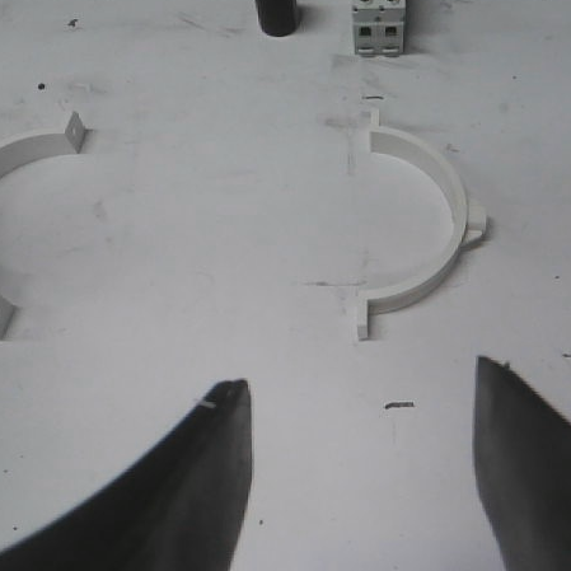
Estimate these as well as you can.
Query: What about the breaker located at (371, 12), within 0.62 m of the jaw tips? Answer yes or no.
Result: yes
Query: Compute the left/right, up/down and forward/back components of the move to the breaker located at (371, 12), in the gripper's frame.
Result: right 0.006 m, then up 0.073 m, then forward 0.351 m
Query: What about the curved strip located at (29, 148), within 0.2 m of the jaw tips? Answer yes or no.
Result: no
